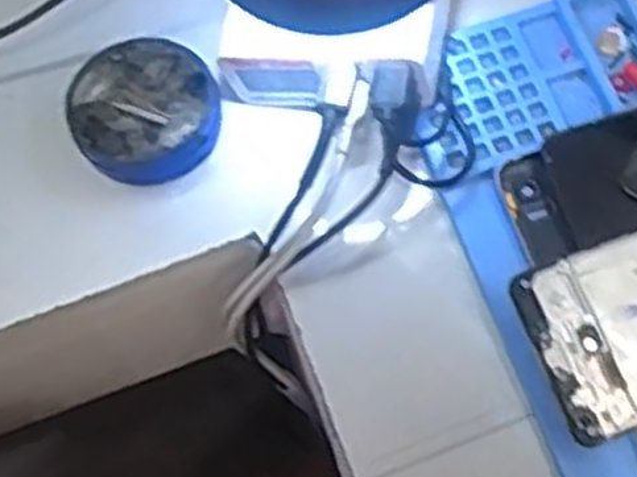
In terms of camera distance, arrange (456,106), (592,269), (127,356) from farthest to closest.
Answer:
(127,356) → (456,106) → (592,269)

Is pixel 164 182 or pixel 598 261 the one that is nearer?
pixel 598 261

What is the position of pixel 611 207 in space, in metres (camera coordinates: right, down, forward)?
(0.120, -0.013, 0.399)

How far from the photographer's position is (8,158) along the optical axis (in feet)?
1.481

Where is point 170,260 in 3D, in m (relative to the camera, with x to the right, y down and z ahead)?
(-0.060, 0.009, 0.424)

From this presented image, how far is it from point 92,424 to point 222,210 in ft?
2.609

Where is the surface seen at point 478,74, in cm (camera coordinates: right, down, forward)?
(7.0, -7.2, 43.5)

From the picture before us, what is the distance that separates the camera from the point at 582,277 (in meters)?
0.379

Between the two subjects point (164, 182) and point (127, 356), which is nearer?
point (164, 182)

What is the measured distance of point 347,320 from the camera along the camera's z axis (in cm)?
40.7

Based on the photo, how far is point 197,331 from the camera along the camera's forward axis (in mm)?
498

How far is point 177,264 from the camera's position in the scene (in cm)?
42.5

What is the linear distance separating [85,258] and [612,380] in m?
0.218

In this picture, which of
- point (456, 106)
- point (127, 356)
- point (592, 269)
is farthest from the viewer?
point (127, 356)

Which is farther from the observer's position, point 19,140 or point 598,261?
point 19,140

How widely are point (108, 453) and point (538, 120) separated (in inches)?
33.06

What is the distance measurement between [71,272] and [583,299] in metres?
0.208

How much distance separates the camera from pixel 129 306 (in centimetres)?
43.9

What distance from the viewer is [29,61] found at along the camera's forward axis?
18.59 inches

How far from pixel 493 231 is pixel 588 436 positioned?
0.316ft

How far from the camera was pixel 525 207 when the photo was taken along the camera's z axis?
41.1cm

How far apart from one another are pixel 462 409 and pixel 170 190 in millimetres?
156

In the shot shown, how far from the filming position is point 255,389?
1.126 meters
